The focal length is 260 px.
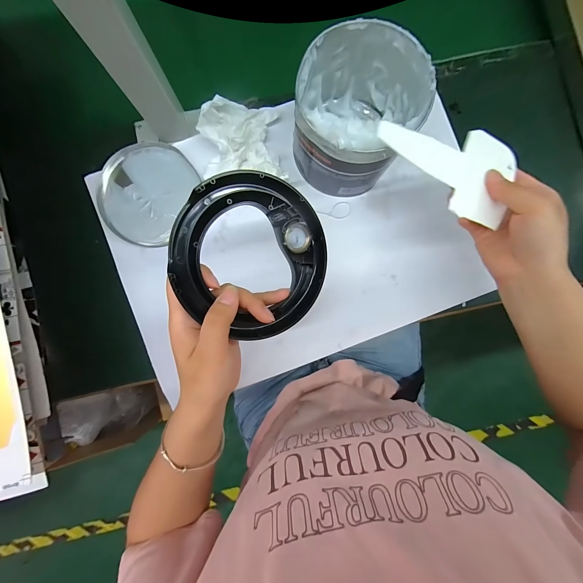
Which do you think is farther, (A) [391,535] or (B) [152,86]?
(B) [152,86]

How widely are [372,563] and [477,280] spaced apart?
315 millimetres

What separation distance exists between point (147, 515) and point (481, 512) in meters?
0.291

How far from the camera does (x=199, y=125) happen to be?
0.308 metres

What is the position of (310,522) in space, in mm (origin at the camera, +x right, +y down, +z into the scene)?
(14, 167, 186)

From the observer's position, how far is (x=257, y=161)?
12.58 inches

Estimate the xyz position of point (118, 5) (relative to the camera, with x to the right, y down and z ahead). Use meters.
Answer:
(-0.143, -0.236, 0.213)

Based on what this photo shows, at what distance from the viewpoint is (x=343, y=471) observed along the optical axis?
0.214 metres

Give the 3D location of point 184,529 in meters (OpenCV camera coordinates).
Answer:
(-0.107, 0.240, 0.260)

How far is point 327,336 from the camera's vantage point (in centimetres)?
33.8

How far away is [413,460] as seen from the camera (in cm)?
21.0

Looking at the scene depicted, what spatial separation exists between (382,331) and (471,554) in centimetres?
20.5

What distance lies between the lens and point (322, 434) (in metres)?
0.249

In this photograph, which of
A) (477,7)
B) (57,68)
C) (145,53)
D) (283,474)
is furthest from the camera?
(57,68)

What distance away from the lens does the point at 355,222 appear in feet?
1.112

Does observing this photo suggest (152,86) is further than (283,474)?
Yes

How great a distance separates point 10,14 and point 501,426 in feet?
5.759

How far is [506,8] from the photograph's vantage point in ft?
1.233

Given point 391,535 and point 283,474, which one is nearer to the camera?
point 391,535

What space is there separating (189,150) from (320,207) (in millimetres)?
182

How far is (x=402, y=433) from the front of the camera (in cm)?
23.1

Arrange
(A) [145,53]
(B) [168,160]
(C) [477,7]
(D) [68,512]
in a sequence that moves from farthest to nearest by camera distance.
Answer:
(D) [68,512], (C) [477,7], (B) [168,160], (A) [145,53]

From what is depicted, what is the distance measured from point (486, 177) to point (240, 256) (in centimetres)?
28.2
